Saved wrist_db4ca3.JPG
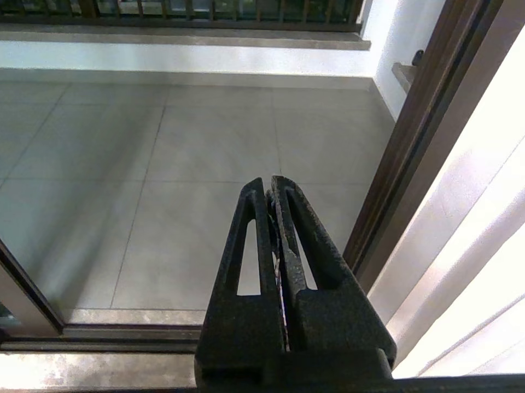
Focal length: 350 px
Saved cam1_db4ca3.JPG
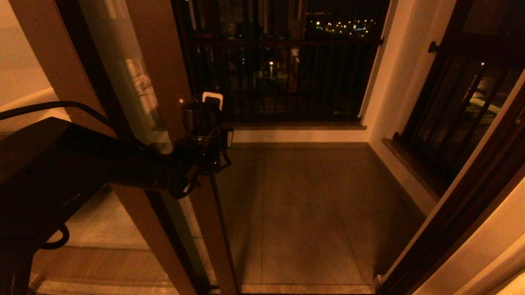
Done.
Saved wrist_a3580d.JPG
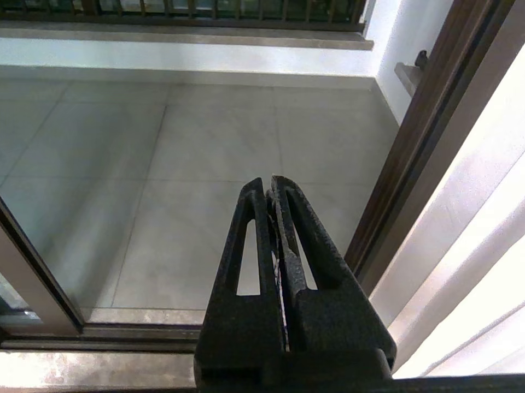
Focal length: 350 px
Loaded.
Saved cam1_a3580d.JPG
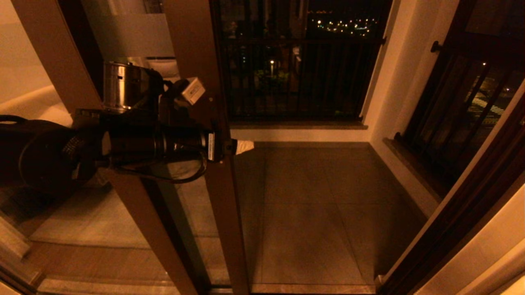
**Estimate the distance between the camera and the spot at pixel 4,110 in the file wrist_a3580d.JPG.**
Roughly 1.738 meters.

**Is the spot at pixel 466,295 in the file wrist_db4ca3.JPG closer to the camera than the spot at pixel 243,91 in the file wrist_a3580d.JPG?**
Yes.

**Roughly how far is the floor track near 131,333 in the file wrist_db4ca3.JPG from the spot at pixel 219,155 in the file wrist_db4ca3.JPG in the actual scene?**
Roughly 0.854 meters.

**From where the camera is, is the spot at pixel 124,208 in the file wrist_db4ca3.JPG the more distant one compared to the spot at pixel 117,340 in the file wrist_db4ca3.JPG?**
Yes.

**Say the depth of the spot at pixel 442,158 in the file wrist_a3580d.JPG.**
Roughly 0.485 meters.

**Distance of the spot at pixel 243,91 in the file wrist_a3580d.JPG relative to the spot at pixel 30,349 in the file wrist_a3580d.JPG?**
Roughly 1.523 meters.

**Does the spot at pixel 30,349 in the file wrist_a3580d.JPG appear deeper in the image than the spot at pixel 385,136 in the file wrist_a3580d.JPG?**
No.

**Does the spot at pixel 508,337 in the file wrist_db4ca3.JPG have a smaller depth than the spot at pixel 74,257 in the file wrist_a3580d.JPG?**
Yes.

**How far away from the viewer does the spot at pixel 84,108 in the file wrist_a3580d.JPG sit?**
Roughly 1.781 meters.

